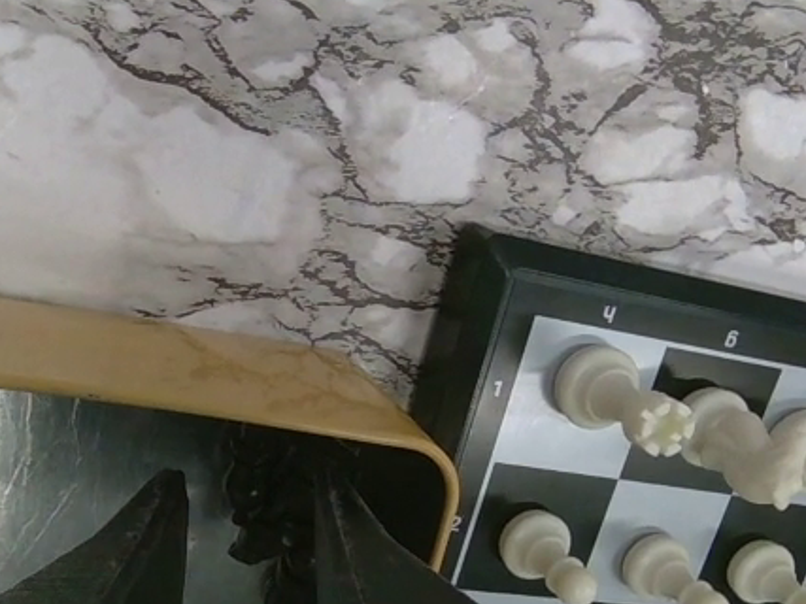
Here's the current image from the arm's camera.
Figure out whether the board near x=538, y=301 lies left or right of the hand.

right

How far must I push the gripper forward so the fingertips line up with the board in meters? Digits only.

0.037

